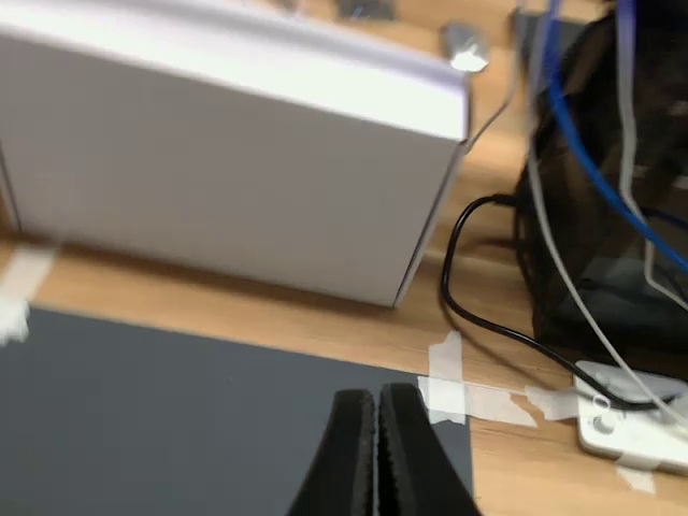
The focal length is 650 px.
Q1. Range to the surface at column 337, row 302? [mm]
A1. Maybe 574 millimeters.

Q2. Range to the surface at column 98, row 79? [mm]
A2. Maybe 428 millimeters.

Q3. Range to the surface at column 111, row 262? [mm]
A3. Maybe 562 millimeters.

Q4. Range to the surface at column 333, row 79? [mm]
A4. Maybe 434 millimeters.

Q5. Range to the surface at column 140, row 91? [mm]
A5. Maybe 431 millimeters.

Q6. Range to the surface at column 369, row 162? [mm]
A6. Maybe 452 millimeters.

